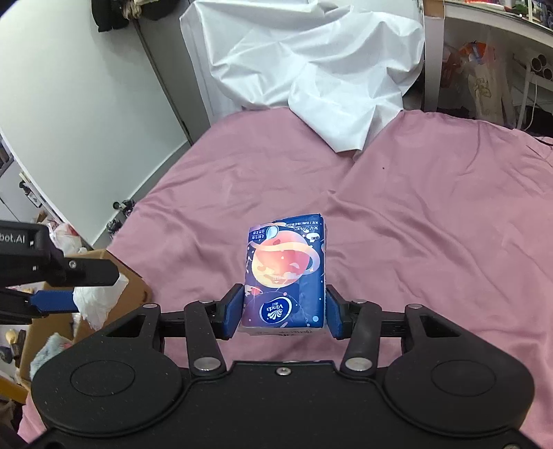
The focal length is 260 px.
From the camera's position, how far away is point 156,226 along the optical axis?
1.183 feet

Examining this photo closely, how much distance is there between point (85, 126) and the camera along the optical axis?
893 mm

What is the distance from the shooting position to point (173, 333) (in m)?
0.086

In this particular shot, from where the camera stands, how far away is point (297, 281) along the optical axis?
12.1 cm

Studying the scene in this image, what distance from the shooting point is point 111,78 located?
92.3 centimetres

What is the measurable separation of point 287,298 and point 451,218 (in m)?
0.215

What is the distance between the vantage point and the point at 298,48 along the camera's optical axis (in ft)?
1.779

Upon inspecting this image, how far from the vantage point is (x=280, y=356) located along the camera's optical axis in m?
0.196

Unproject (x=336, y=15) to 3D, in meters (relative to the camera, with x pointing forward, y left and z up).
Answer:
(0.541, -0.151, 0.612)

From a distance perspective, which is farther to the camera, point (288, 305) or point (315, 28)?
point (315, 28)

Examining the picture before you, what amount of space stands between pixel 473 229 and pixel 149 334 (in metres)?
0.283

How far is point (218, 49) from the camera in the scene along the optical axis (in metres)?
0.504

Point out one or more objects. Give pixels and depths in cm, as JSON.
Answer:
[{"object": "Vinda tissue pack", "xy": [284, 272], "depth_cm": 12.5}]

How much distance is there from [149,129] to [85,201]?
531 mm

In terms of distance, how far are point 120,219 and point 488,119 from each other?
1.477 metres

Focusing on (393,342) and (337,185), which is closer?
(393,342)

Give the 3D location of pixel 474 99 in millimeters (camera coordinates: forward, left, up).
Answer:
(510, -539, 363)

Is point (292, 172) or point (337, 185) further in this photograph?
point (292, 172)
